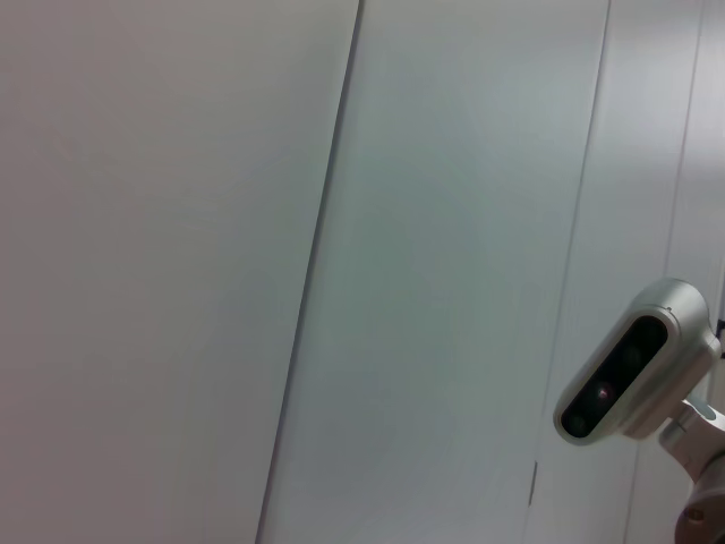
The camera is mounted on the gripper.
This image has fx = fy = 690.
The plain wall at (339, 273) or point (84, 410), which one's closer?
[a] point (84, 410)
[b] the plain wall at (339, 273)
a

camera to point (415, 195) distance pls
[a] 47.4 cm
[b] 10.7 cm
[c] 28.8 cm
[d] 17.5 cm
a

Let me know the depth of point (608, 272).
[a] 78.5 cm
[b] 45.8 cm
a

In this picture, how far from the camera is point (210, 418)?
[a] 24.7 cm
[b] 17.5 cm
[c] 12.4 cm
[d] 35.0 cm
d

I need to know which is nearer the camera, point (187, 210) or point (315, 485).
[a] point (315, 485)
[b] point (187, 210)
b

What depth does the camera see point (593, 274) at?
[a] 74.8 cm
[b] 37.0 cm
[c] 151.0 cm
a

Taking depth into account, what's the distance between the plain wall at (339, 273) and point (608, 272)?
[a] 47.0 cm
[b] 12.1 cm
[c] 6.1 cm
[d] 23.9 cm
a

